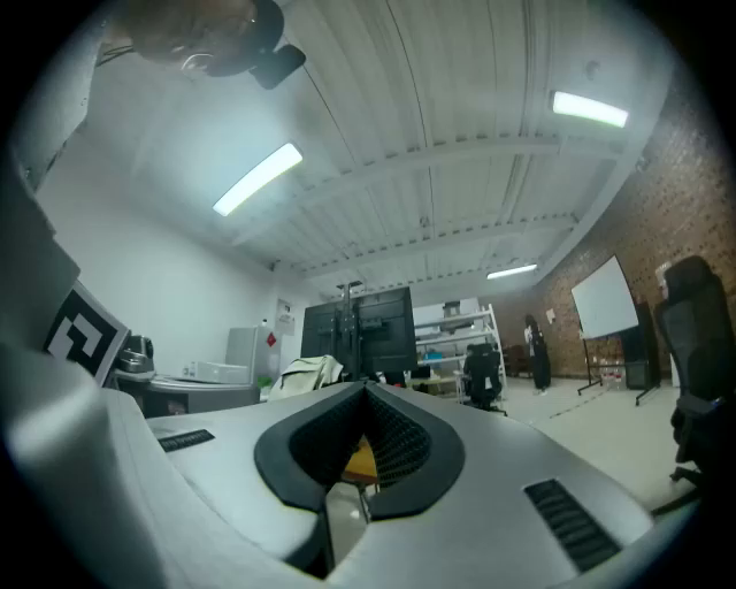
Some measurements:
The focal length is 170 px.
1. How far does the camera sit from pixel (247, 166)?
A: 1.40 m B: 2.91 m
A
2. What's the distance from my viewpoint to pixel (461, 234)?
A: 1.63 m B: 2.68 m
B
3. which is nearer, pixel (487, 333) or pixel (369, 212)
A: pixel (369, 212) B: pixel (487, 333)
A
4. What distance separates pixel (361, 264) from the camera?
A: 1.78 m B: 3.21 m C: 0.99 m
B
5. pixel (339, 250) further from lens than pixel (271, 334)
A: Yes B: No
A
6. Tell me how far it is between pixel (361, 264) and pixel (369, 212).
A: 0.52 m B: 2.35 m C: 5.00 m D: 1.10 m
D
